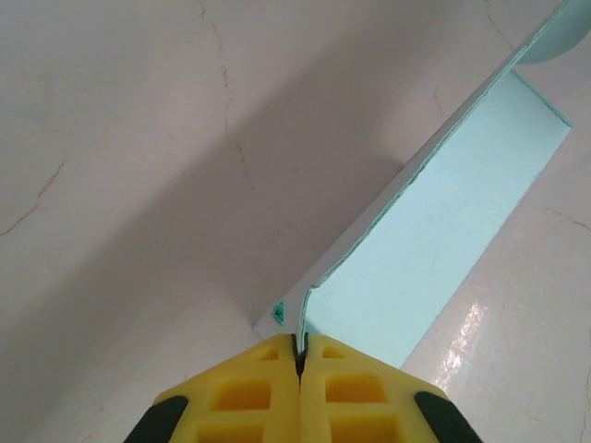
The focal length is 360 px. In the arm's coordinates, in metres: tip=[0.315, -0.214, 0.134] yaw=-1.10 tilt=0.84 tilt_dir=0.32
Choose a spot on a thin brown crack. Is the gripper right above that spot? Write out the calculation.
Thin brown crack: at (52, 179)
Going straight down, the gripper lands at: (267, 361)
Error right in the image ≈ -0.132 m
Error up in the image ≈ 0.102 m
Image right, in the arm's axes = (cos(yaw), sin(yaw)) = (cos(-1.10), sin(-1.10)) = (0.454, -0.891)
Image up, in the arm's axes = (-sin(yaw), cos(yaw)) = (0.891, 0.454)
Move = error right × image right + error up × image up = -0.132 × (0.454, -0.891) + 0.102 × (0.891, 0.454) = (0.031, 0.164) m
Target = tip + move = (0.315, -0.214) + (0.031, 0.164) = (0.346, -0.050) m
Distance to move = √(0.031² + 0.164²) = 0.167 m
Lined up (within 0.02 m)? 0.167 ≥ 0.02, so no
